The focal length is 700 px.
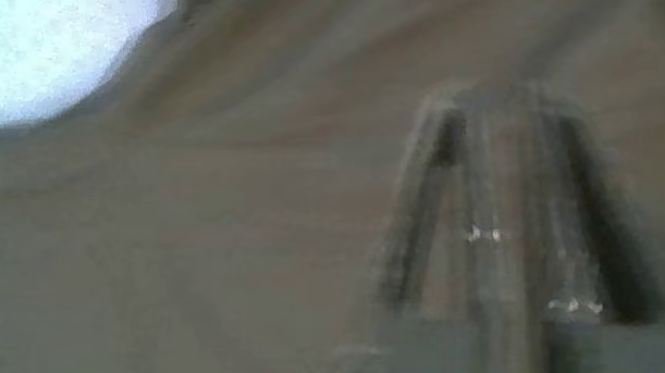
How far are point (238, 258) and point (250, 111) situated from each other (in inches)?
1.86

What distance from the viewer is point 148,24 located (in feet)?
0.752

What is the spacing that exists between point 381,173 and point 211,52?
0.069 metres

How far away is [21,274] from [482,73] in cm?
16.7

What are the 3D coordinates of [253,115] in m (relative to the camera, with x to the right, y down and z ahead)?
(-0.024, -0.023, 0.225)

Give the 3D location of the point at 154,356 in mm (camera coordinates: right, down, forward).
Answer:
(-56, 53, 241)

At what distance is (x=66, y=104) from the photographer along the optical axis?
238mm

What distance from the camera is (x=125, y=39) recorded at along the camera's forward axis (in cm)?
23.0

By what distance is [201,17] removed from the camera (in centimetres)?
21.8

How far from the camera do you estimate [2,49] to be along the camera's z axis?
0.762 ft

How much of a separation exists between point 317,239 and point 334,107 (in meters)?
0.042

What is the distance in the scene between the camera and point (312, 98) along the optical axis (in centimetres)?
20.7

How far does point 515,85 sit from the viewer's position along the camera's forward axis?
0.189 metres

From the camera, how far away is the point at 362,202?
0.205 meters

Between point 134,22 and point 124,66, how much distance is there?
0.015 meters

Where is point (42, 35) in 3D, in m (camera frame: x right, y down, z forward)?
(-0.089, -0.048, 0.228)

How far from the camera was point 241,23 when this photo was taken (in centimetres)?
21.8

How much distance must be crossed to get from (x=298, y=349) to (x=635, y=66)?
0.447 feet
